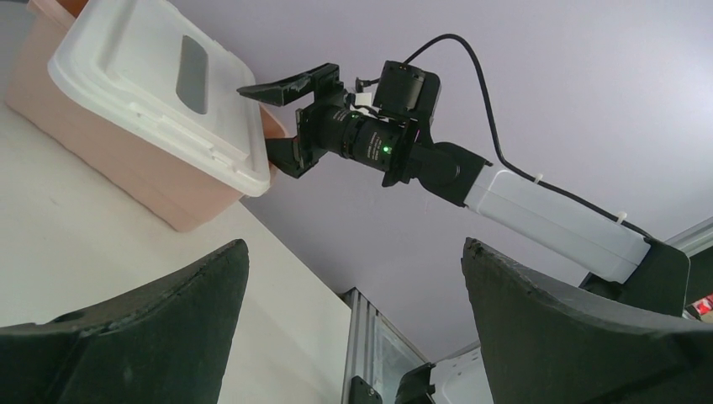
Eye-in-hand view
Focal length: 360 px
Q1. Should someone who says the white lid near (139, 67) appears right of the gripper in the wrist camera view be corrected?
A1. yes

Q2. Would shoving the white lid rightward bring it closer to the middle of the picture?
A2. yes

